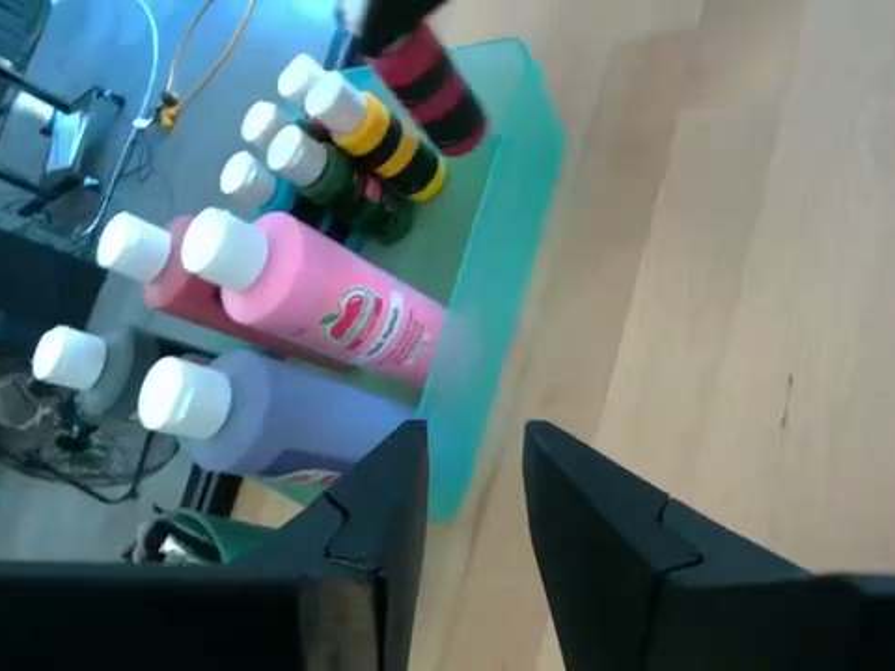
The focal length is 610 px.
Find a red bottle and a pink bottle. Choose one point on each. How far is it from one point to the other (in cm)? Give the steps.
Red bottle: at (137, 245), depth ≈ 27.7 cm
Pink bottle: at (306, 291), depth ≈ 24.4 cm
Gap across the image ≈ 8.8 cm
Depth gap = 27.7 - 24.4 = 3.3 cm
Straight-line distance = √(gap across the image² + depth gap²) = √(8.8² + 3.3²) = 9.4 cm
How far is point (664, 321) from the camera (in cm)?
28.3
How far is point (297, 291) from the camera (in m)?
0.24
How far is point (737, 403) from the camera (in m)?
0.26
